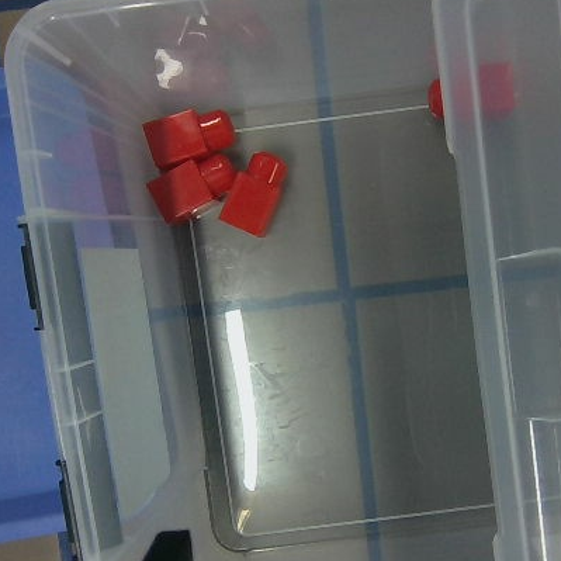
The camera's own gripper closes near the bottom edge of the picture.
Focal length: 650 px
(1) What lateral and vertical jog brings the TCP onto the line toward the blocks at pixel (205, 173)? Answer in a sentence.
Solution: I'd say 105 millimetres left and 117 millimetres up.
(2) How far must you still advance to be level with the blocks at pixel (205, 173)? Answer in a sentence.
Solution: The blocks at pixel (205, 173) are 305 millimetres ahead.
